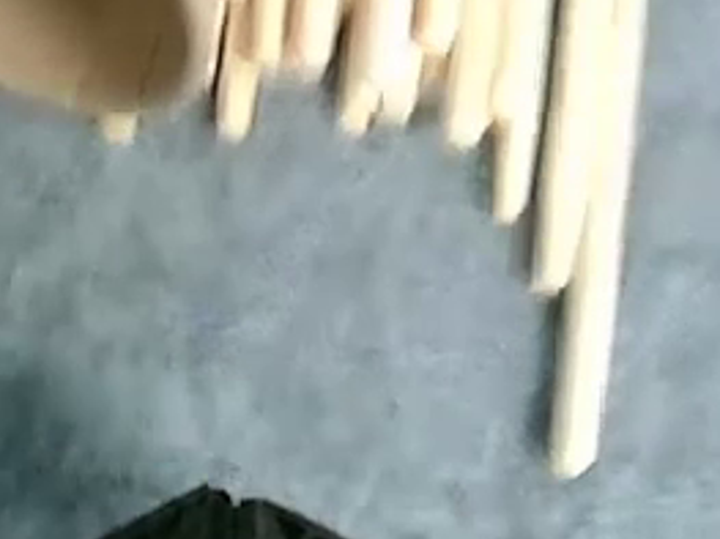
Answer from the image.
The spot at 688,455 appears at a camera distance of 16 centimetres.
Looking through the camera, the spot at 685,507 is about 16 centimetres away.
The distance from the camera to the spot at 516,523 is 16 centimetres.
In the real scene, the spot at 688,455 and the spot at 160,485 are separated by 7 centimetres, point to point.
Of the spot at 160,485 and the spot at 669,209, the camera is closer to the spot at 160,485.
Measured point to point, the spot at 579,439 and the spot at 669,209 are 4 centimetres apart.
